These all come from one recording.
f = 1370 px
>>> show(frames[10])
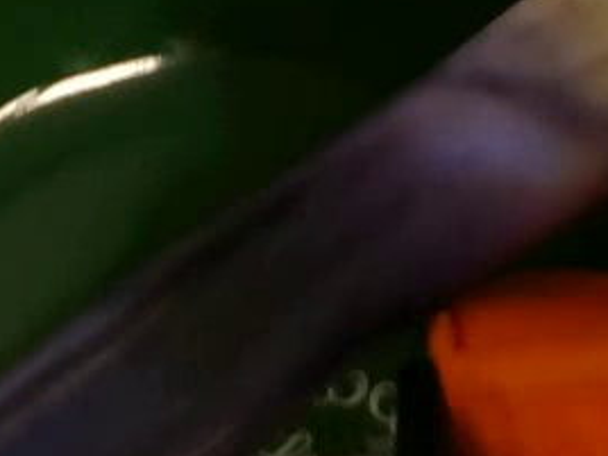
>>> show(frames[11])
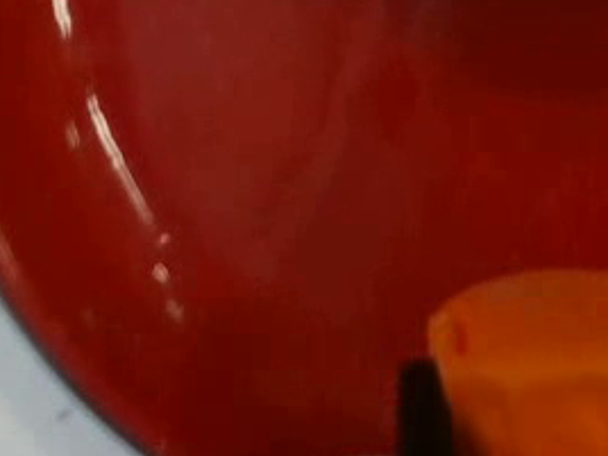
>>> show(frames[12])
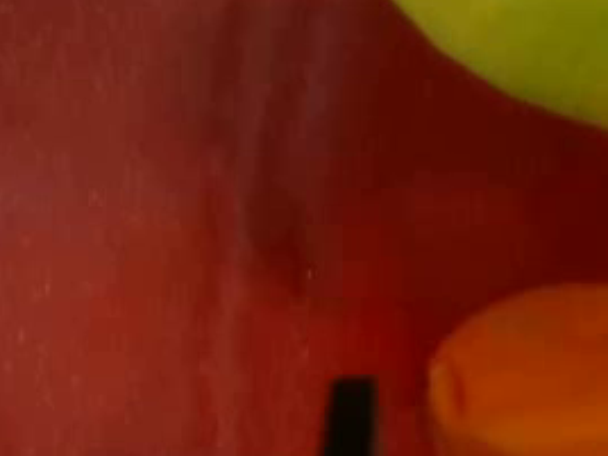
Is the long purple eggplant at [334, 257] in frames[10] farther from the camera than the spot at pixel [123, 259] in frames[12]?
no
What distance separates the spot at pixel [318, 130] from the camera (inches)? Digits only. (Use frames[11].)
12.4
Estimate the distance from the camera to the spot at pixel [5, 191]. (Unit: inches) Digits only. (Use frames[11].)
12.2
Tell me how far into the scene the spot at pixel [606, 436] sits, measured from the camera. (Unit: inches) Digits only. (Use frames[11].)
6.2
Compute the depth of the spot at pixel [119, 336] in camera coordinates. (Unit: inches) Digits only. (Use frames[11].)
12.3
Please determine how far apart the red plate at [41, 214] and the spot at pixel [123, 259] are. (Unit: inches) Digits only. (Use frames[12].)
0.7
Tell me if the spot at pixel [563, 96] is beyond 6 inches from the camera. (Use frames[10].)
yes
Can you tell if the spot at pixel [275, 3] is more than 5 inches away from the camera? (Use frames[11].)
yes
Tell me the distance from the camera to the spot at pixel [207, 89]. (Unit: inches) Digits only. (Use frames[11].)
12.6
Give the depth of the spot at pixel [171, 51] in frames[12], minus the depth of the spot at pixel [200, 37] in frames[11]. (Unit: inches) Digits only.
-3.3
